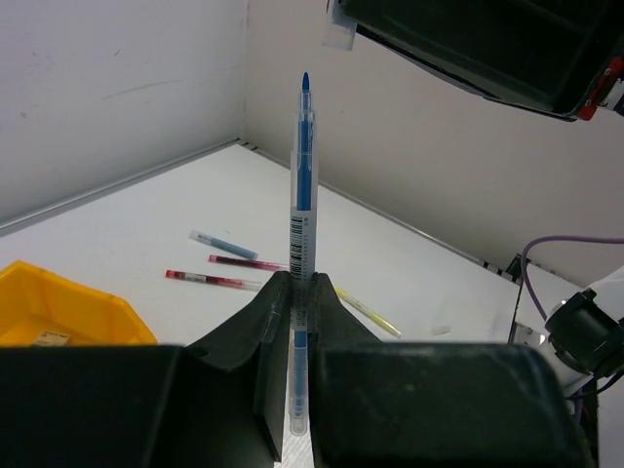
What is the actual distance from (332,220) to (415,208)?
21.6cm

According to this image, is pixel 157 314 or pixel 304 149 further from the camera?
pixel 157 314

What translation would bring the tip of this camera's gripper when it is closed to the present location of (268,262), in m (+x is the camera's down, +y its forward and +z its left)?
(0.023, 0.470, 0.069)

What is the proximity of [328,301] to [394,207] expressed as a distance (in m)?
0.794

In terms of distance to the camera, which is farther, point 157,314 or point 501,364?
point 157,314

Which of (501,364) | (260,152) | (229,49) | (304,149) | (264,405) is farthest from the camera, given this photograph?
(260,152)

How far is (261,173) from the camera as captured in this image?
0.842 m

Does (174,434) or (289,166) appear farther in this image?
(289,166)

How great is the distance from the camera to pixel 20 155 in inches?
23.34

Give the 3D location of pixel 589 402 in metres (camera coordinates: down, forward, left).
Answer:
(0.229, 0.528, -0.386)

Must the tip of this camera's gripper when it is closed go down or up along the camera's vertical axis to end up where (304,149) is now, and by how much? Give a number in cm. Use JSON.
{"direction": "up", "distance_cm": 4.7}

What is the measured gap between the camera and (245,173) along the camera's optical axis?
32.61 inches

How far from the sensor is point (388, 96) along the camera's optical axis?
0.772 meters

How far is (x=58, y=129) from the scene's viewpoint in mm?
623

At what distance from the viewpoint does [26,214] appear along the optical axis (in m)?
0.630

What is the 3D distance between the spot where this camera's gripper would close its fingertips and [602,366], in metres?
0.461

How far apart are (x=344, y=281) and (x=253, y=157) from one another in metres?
0.419

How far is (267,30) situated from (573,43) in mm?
838

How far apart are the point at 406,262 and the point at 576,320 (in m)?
0.297

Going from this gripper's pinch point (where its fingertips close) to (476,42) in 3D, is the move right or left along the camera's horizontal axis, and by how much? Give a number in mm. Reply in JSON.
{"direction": "right", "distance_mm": 58}

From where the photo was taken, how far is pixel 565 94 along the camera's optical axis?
12.8cm

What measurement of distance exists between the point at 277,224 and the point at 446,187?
0.365 m

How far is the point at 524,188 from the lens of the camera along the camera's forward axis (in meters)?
0.722

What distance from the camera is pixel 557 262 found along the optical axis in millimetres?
753

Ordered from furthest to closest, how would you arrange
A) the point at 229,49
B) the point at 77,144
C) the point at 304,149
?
the point at 229,49 > the point at 77,144 > the point at 304,149

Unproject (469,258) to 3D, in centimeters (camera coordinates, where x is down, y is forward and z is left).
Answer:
(4.1, 77.7, -31.7)

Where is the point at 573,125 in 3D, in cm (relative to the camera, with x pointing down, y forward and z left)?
(-19.2, 63.6, -43.8)
